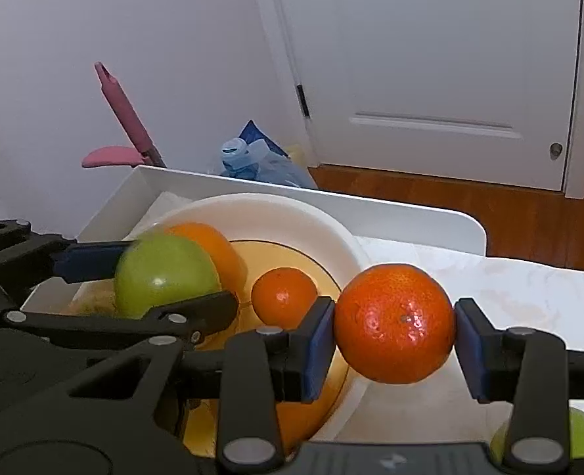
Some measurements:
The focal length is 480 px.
**Question:** Give a pixel on a tangerine, and its distance along the optical axis in millimetres.
**Answer:** 395,322, 124mm

**Question:** What's the camera's distance to the spot at 239,73? Report lengths in millimetres.
**Answer:** approximately 1234mm

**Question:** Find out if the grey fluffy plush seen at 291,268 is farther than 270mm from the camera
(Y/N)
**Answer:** not in the image

**Question:** Give the pixel coordinates of any oranges.
**Answer:** 283,295

